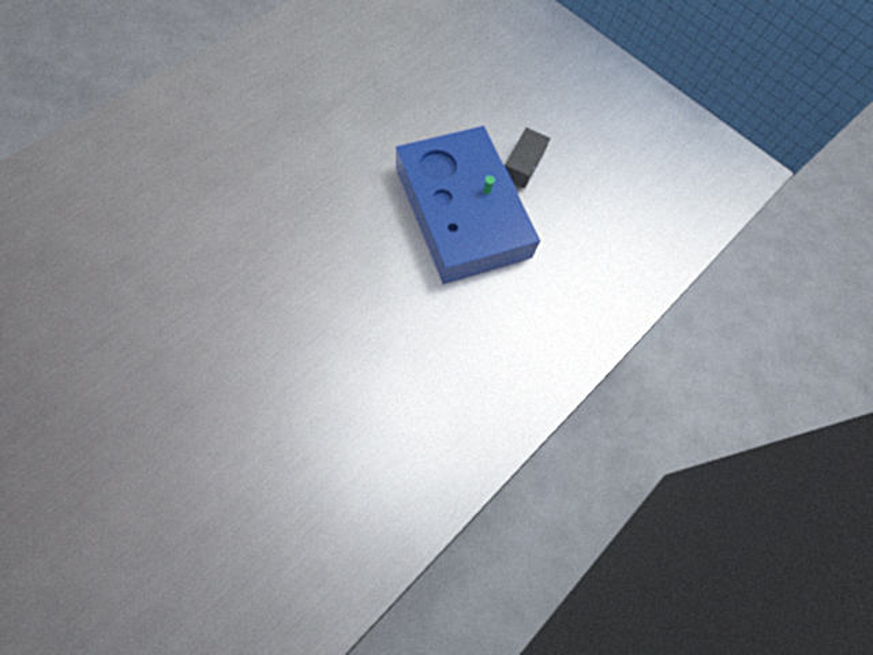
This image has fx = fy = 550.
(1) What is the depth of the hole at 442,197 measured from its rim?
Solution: 0.006 m
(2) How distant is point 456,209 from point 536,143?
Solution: 0.126 m
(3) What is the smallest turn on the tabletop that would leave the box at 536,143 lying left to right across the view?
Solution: 63°
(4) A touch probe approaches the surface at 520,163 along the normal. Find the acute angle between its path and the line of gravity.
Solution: 1°
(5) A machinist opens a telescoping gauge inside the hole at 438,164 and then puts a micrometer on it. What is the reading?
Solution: 0.036 m
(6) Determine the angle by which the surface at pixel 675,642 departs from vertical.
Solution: 0°
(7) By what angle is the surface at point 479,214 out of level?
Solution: 0°
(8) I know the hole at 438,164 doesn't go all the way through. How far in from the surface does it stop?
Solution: 0.007 m
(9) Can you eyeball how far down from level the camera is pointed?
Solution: 67°
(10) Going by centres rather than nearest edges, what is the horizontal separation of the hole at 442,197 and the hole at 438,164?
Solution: 0.037 m
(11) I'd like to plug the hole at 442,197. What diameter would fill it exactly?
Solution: 0.019 m
